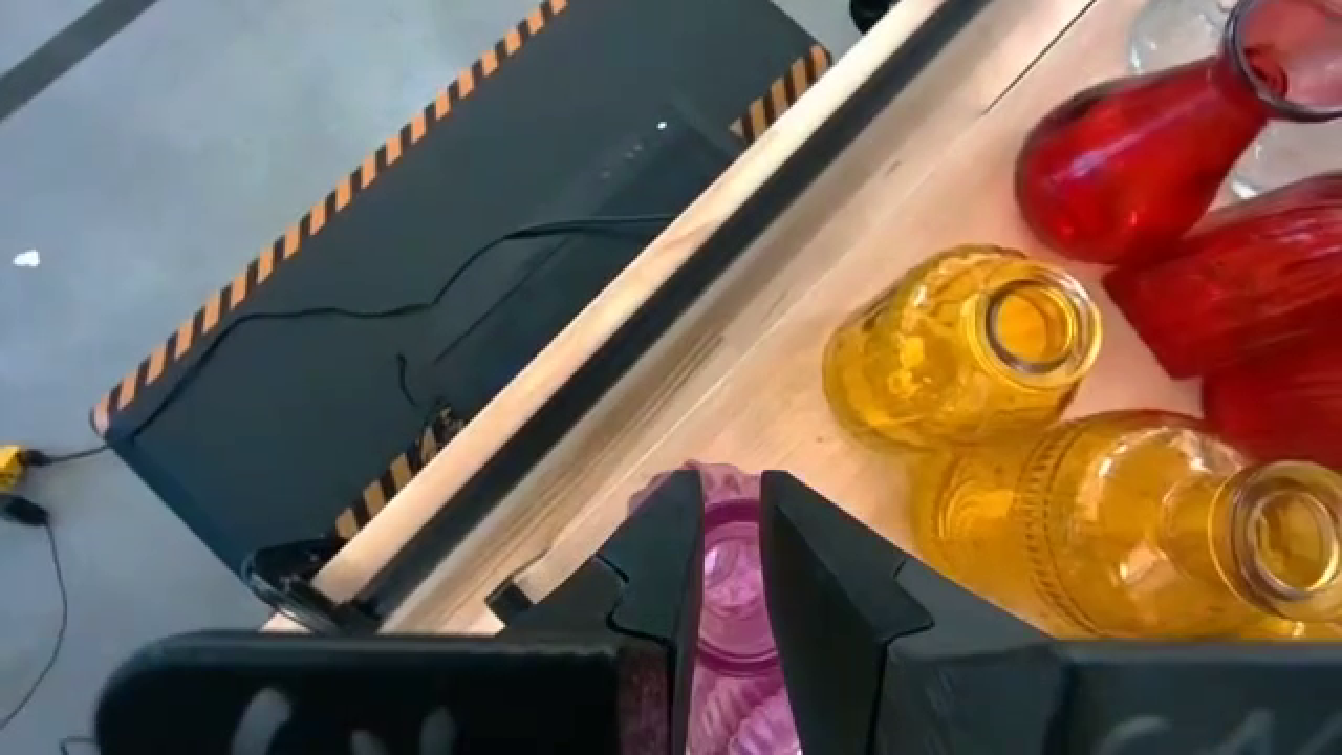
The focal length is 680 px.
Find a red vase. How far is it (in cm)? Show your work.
Location: (1242, 290)
Edge pixels: (1217, 212), (1264, 351)
Size in the image = sqrt((1264 - 1217)^2 + (351 - 212)^2) = 147 px
True size ≈ 5.2 cm
Depth = focal length * true size / size in the image = 680 * 5.2 / 147 = 24.1 cm
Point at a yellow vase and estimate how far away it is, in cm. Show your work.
Location: (961, 357)
Edge pixels: (941, 253), (979, 440)
Size in the image = sqrt((979 - 941)^2 + (440 - 253)^2) = 191 px
True size ≈ 5.6 cm
Depth = focal length * true size / size in the image = 680 * 5.6 / 191 = 19.9 cm
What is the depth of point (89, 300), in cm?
119.8
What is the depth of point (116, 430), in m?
1.146
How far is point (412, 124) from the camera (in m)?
1.264
